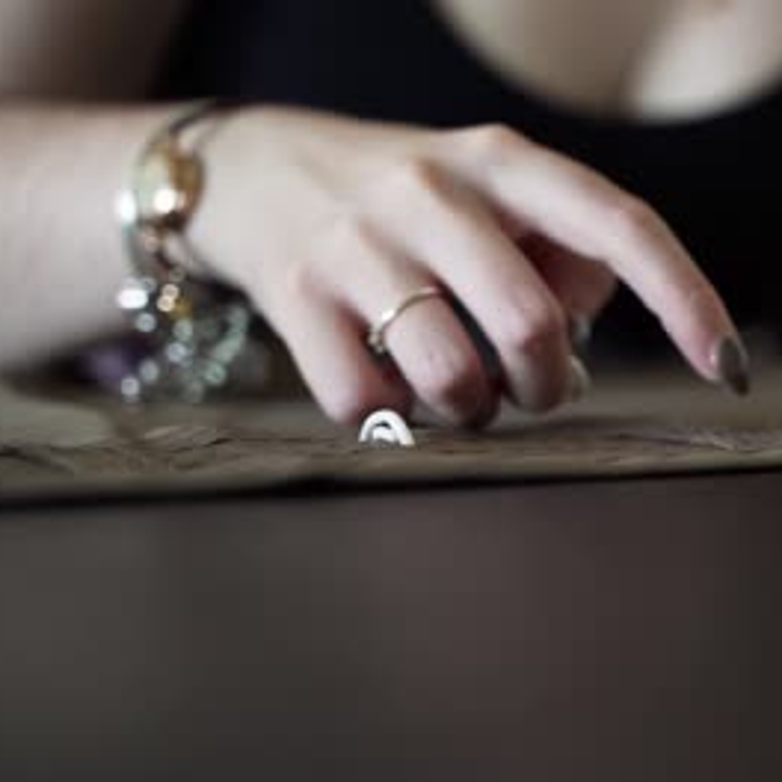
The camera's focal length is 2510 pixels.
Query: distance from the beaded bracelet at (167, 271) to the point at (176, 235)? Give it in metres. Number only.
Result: 0.019
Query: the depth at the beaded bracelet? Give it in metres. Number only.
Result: 0.674
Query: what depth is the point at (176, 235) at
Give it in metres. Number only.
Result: 0.658
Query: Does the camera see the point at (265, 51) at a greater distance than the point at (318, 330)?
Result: Yep.
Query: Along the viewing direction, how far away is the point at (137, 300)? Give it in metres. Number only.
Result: 0.686
